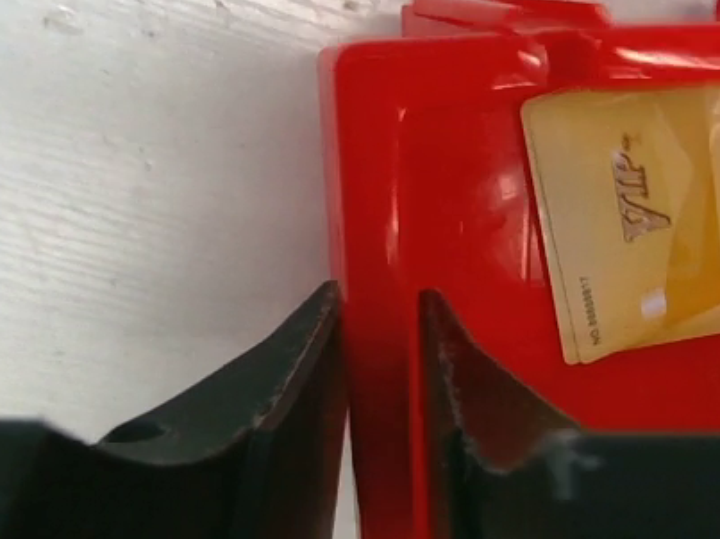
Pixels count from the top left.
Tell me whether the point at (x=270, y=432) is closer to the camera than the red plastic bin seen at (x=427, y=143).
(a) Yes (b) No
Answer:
(a)
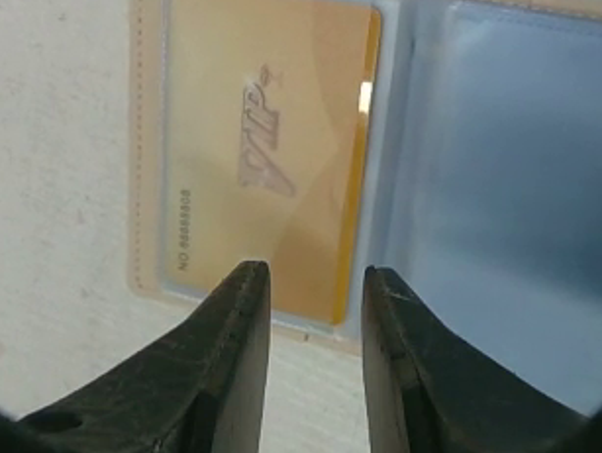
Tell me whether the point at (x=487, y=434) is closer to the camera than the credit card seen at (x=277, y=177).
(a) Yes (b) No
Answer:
(a)
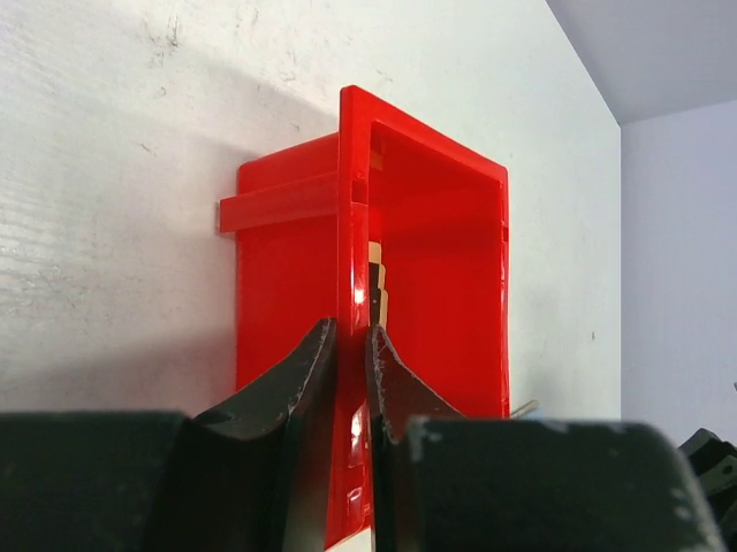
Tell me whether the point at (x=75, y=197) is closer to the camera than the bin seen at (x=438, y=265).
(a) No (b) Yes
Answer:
(b)
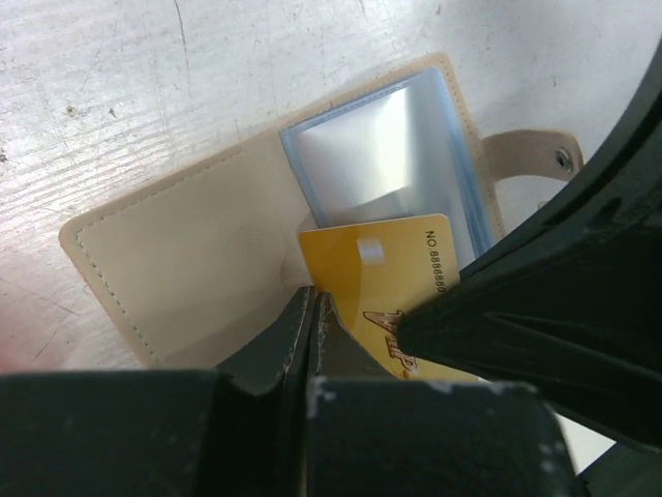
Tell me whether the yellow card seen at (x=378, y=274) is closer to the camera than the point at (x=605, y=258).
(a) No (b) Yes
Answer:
(a)
